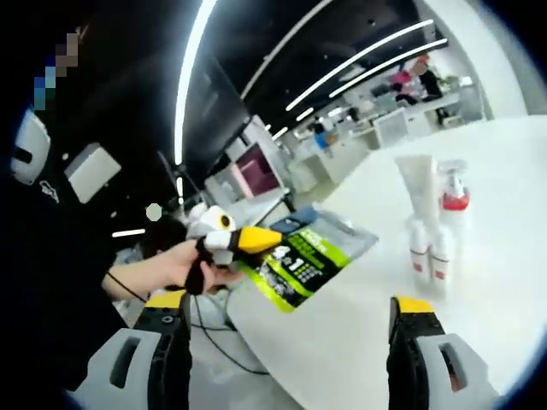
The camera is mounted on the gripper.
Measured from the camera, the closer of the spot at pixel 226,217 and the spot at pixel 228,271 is the spot at pixel 228,271.
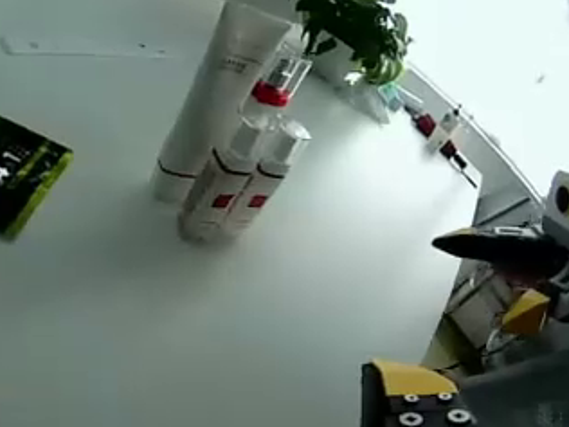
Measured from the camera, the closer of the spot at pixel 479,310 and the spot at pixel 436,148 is the spot at pixel 436,148.
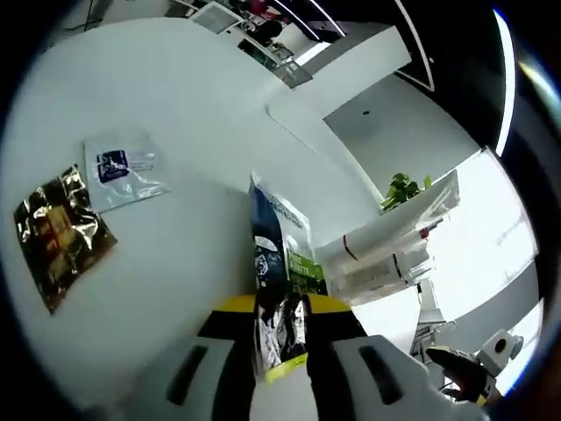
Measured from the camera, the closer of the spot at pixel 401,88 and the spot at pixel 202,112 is the spot at pixel 202,112.
